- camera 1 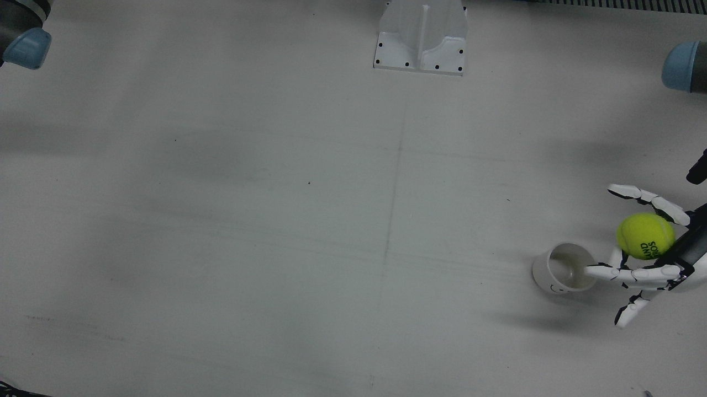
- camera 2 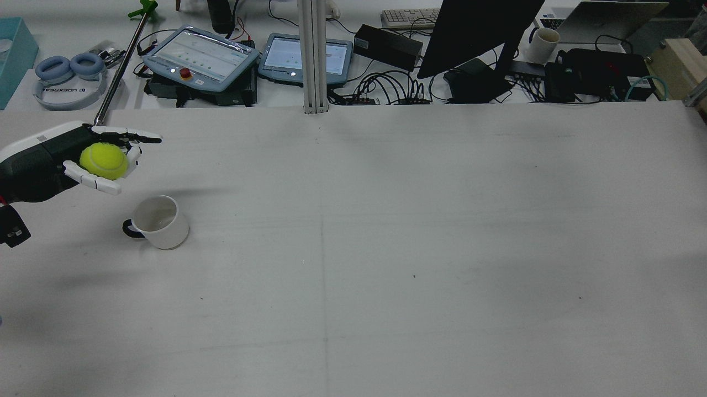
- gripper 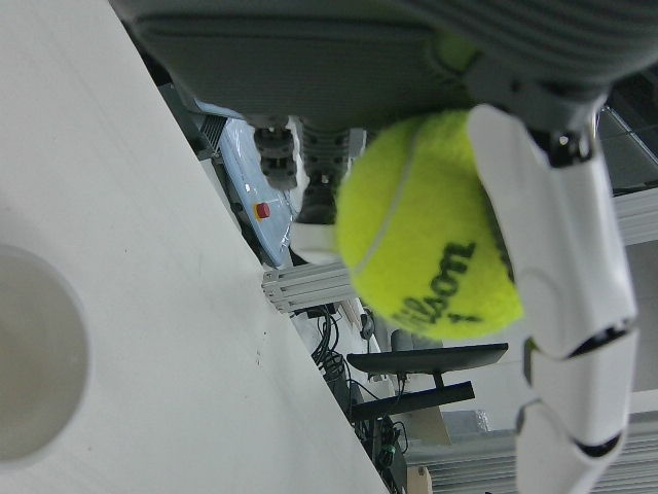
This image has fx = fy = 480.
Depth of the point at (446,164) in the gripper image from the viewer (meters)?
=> Somewhere near 0.077 m.
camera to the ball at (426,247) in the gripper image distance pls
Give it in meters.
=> Somewhere near 0.080 m.
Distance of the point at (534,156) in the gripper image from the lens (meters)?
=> 0.068 m.
